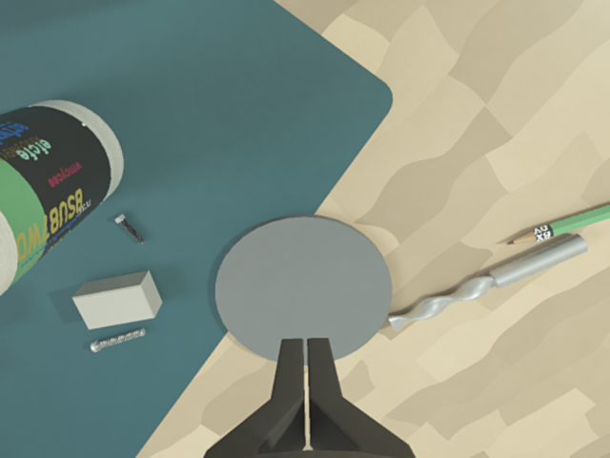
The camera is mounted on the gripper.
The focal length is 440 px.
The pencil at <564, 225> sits 0.217 meters from the camera.
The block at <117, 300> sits 0.223 meters from the camera.
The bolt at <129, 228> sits 0.219 meters from the camera.
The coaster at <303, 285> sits 0.234 meters from the camera.
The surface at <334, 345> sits 0.252 meters from the camera.
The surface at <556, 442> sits 0.295 meters from the camera.
